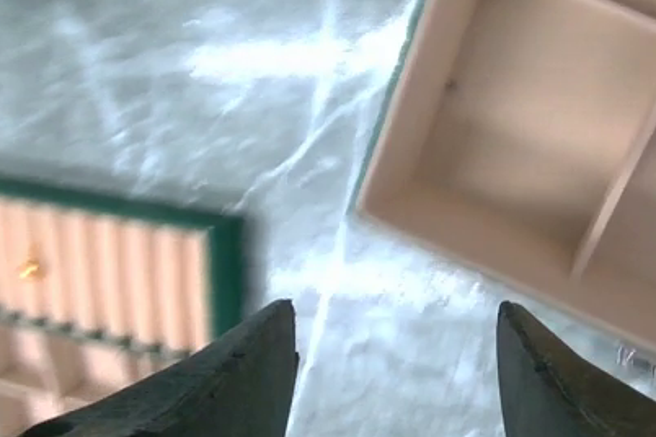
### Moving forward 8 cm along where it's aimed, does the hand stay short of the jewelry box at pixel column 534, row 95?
Yes

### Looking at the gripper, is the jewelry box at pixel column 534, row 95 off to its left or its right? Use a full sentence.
Compared with the jaws, the jewelry box at pixel column 534, row 95 is off to the right.

